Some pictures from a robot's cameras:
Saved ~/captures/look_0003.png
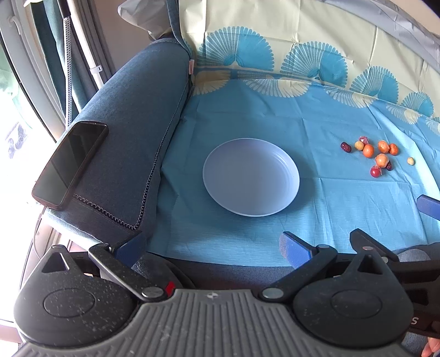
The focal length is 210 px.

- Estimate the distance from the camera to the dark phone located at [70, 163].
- 25.1 cm.
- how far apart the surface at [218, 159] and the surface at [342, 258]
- 37.0 cm.
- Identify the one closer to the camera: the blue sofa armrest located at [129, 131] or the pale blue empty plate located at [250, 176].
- The blue sofa armrest.
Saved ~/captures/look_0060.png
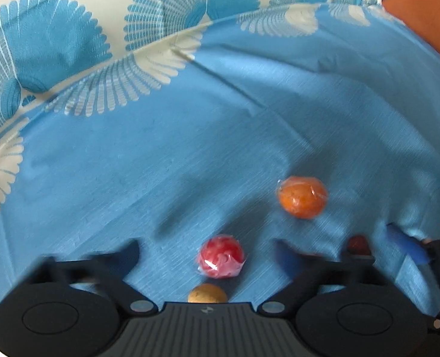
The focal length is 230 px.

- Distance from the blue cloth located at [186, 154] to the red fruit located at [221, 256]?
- 10.0 cm.
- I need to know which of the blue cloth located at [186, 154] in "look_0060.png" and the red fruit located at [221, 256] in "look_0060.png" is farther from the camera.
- The blue cloth.
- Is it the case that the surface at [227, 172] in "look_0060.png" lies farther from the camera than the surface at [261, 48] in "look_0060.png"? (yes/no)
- No.
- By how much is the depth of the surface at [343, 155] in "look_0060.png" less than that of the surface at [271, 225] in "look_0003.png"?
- 16.5 cm.
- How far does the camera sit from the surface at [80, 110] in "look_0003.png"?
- 70.3 cm.
